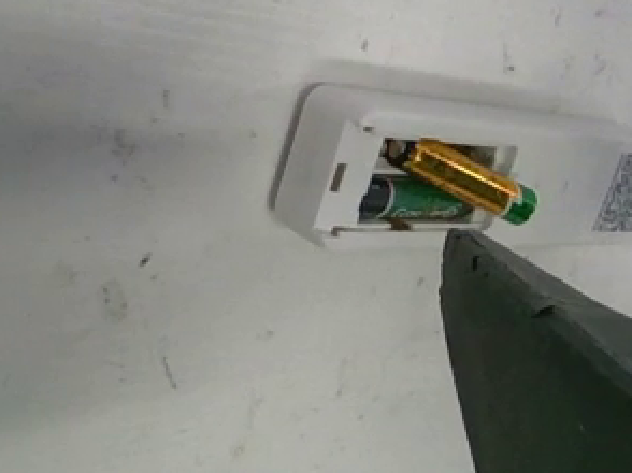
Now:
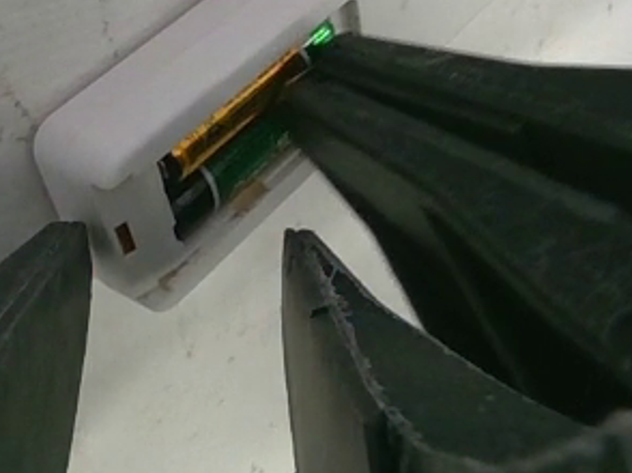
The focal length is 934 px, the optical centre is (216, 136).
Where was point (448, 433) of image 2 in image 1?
on the gripper
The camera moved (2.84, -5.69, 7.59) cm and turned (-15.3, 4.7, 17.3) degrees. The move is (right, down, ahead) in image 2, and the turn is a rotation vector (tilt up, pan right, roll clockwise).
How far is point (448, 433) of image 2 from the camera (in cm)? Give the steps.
Match in image 1: it moves with the camera, so can't triangulate
Estimated depth: about 7.0 cm
